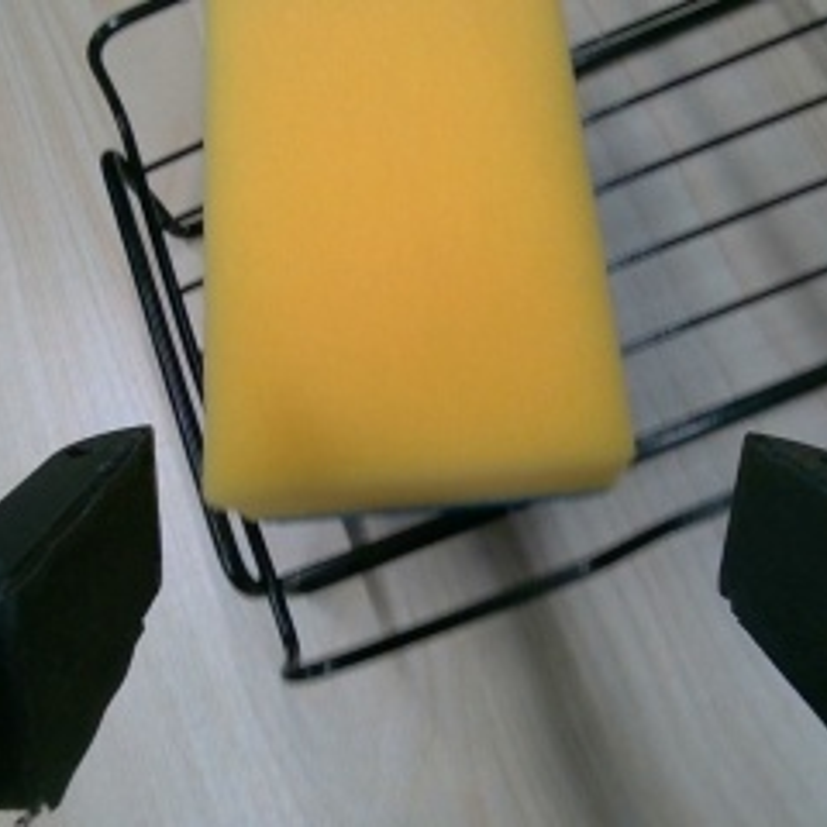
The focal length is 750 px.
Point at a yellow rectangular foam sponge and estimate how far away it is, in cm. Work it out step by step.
Location: (415, 370)
Edge pixels: (208, 258), (601, 258)
Span in the image = 601 - 208 = 393 px
True span ≈ 6.6 cm
Depth = focal length · true span / span in the image = 750 · 6.6 / 393 = 12.6 cm
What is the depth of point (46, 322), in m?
0.215
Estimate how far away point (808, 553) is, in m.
0.079
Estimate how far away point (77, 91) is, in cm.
23.6
